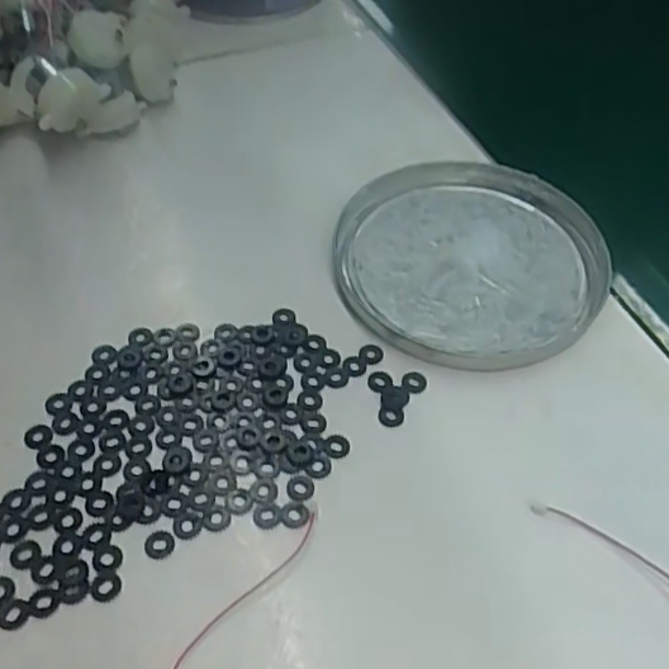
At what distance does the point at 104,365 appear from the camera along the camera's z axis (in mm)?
309

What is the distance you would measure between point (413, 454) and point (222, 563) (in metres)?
0.087

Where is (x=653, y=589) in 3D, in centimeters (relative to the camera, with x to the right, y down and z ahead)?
(11.4, 9.1, 25.9)

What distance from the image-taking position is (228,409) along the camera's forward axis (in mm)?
298

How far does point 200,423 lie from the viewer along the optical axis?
29.5 centimetres

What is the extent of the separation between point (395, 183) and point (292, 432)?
0.541ft

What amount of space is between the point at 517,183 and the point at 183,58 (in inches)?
9.15

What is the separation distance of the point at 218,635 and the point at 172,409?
0.315ft

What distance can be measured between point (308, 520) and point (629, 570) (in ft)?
0.388

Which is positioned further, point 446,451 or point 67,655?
point 446,451

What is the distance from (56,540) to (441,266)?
21.3cm

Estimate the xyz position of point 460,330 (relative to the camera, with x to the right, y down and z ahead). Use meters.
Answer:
(0.058, -0.002, 0.335)

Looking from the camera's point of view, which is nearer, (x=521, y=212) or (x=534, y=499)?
(x=534, y=499)

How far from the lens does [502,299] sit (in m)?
0.347

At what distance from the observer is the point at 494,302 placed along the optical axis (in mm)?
346

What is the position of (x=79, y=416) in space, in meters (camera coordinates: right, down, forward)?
(-0.105, 0.034, 0.295)

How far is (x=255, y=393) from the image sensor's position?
30.4cm

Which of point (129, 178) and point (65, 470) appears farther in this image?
point (129, 178)

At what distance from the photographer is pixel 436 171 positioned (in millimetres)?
398

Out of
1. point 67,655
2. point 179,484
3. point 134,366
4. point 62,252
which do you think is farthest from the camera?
point 62,252

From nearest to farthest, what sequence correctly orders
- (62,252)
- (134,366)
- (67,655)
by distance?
(67,655), (134,366), (62,252)

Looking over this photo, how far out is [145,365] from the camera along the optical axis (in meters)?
0.312

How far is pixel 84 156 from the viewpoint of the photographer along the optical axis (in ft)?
1.299
